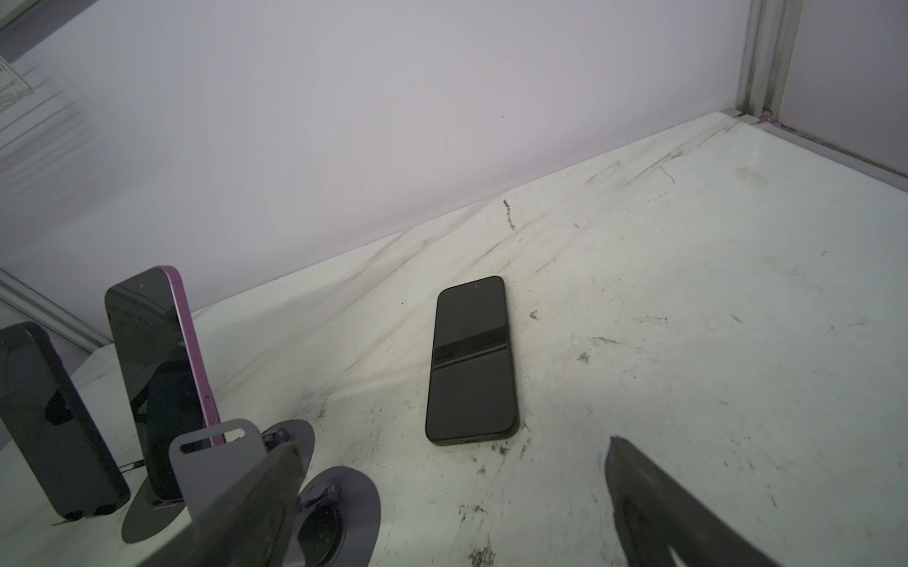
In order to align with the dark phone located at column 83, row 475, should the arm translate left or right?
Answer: left
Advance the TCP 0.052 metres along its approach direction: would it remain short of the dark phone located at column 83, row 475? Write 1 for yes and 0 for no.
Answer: 1
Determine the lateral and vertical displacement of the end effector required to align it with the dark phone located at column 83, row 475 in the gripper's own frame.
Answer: 0.275 metres left and 0.150 metres down
